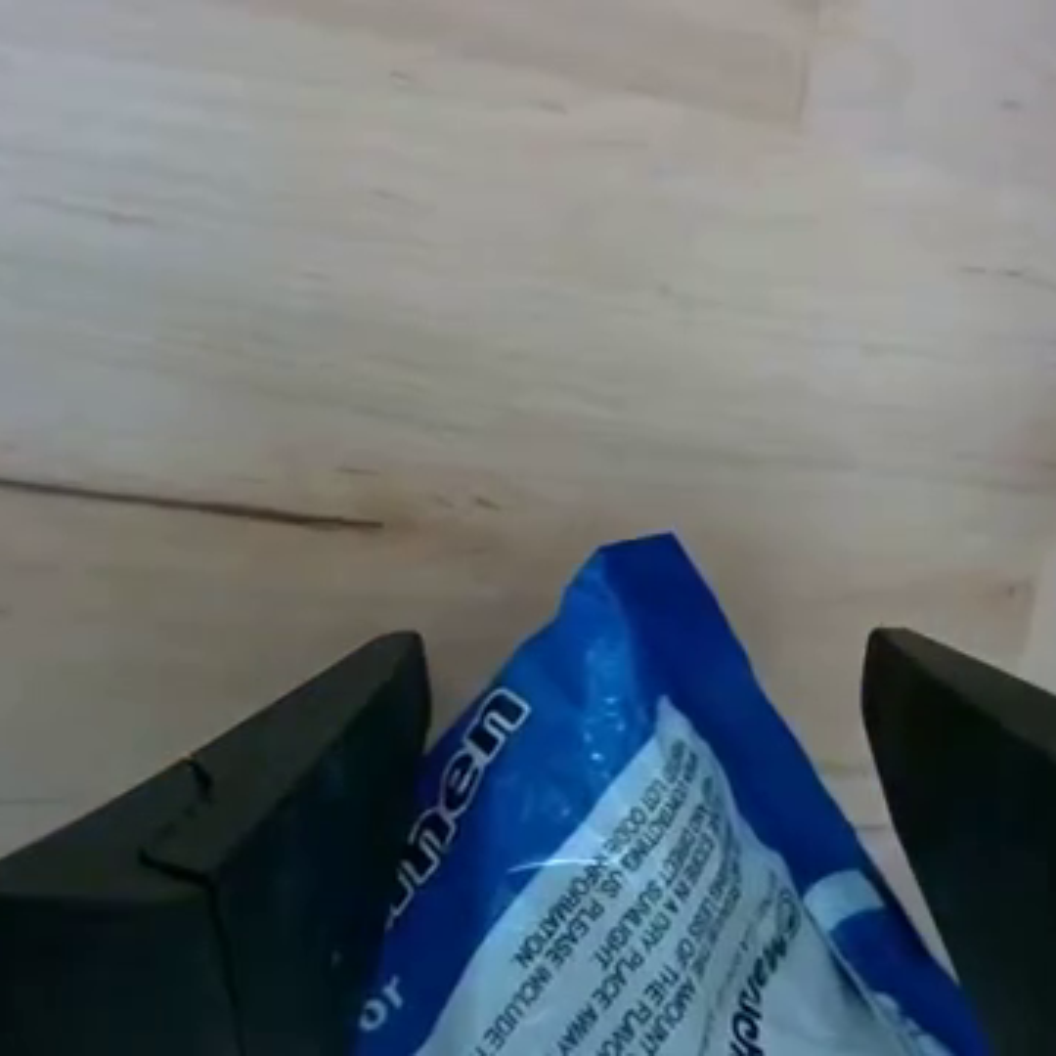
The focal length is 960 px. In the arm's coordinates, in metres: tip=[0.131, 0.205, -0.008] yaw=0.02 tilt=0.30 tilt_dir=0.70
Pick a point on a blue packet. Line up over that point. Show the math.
Blue packet: at (664, 852)
Where the gripper would land: (666, 679)
Gap right in the picture ≈ -0.007 m
Gap up in the picture ≈ -0.010 m
Picture right, in the arm's axes = (cos(yaw), sin(yaw)) = (cos(0.02), sin(0.02)) = (1.000, 0.020)
Picture up, in the arm's axes = (-sin(yaw), cos(yaw)) = (-0.020, 1.000)
Move = gap right * picture right + gap up * picture up = -0.007 * (1.000, 0.020) + (-0.010) * (-0.020, 1.000) = (-0.007, -0.010) m
Goal = tip + move = (0.131, 0.205) + (-0.007, -0.010) = (0.124, 0.195) m
Length of the move = sqrt((-0.007)^2 + (-0.010)^2) = 0.012 m
Lined up already (within 0.02 m)? 0.012 < 0.02, so yes
